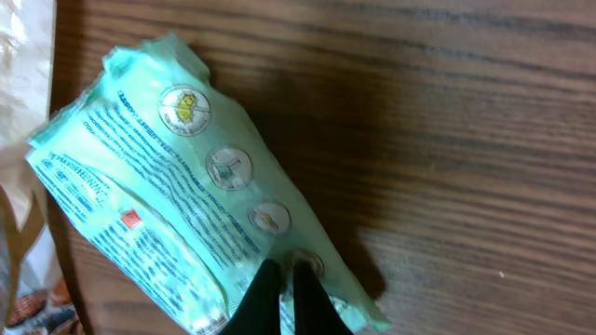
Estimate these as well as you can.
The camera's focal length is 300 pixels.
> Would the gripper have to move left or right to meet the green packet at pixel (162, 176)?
The answer is left.
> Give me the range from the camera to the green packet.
Approximately 3.4 inches.
